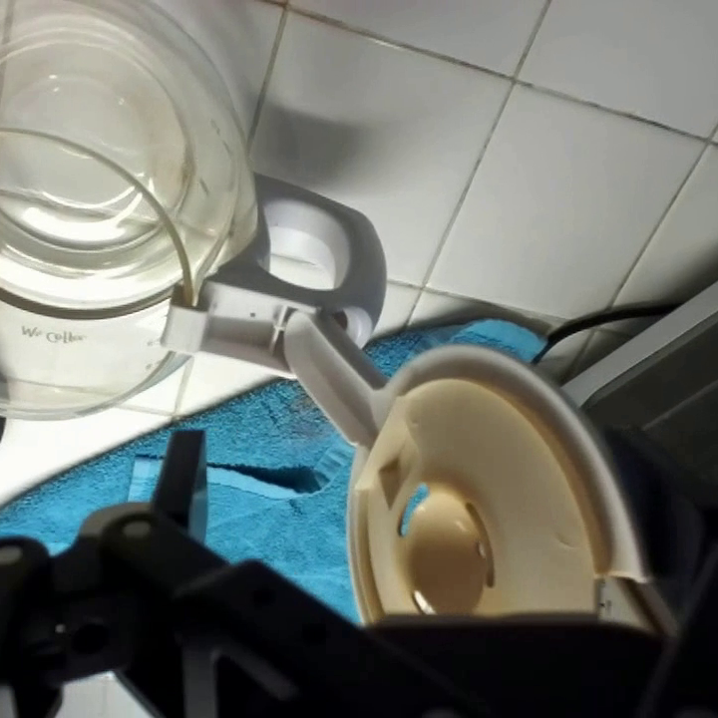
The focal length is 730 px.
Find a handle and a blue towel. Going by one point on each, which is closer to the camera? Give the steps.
Handle: pixel (233, 322), depth ~ 24.5 cm
Blue towel: pixel (277, 462), depth ~ 44.9 cm
Comparison: 24.5 < 44.9
Closer: handle
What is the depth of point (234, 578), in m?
0.095
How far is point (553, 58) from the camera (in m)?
0.337
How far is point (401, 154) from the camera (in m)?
0.356
